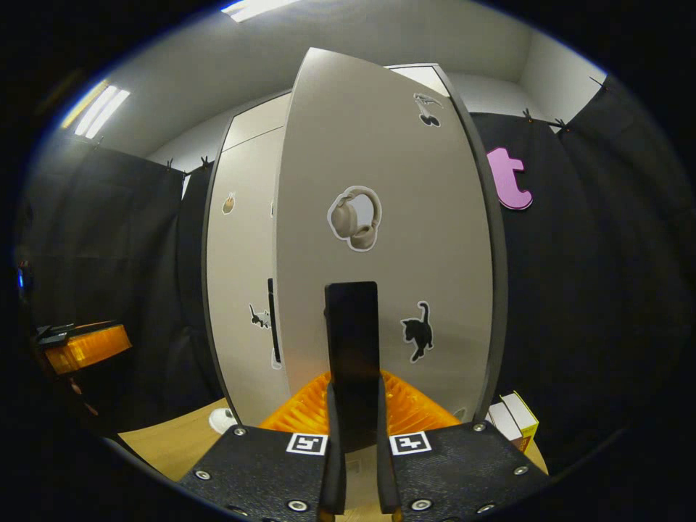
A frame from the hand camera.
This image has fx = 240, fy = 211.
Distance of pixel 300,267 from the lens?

146 millimeters

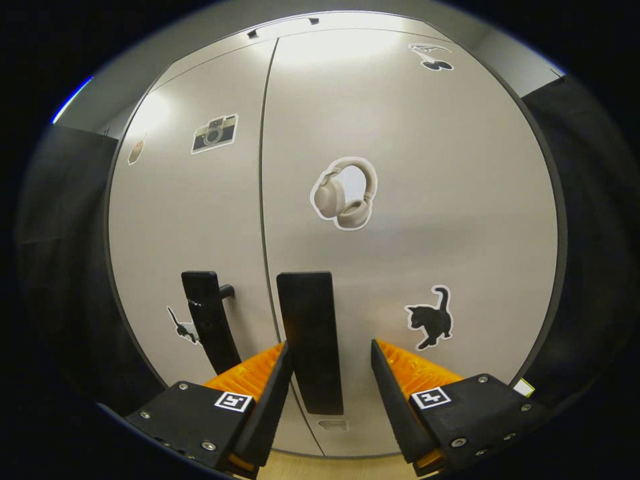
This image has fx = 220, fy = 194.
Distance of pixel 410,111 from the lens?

128 millimeters

